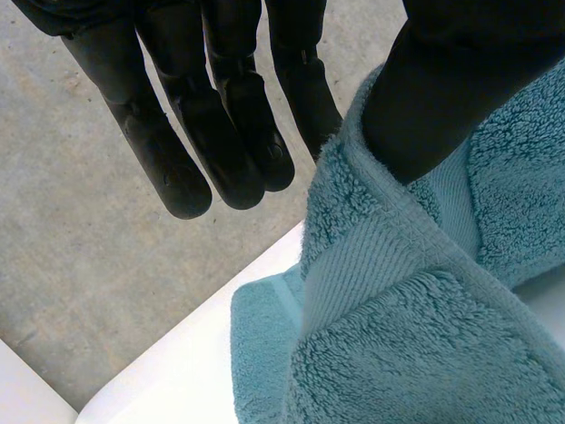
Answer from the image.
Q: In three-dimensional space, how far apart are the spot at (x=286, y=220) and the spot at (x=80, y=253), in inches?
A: 13.7
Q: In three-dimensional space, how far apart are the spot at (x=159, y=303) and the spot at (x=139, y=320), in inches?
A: 1.6
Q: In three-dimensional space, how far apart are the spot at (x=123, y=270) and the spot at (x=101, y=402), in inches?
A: 7.7
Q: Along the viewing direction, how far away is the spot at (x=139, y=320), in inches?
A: 23.3
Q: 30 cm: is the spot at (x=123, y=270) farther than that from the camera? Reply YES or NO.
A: YES
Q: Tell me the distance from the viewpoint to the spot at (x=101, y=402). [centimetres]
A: 51.5
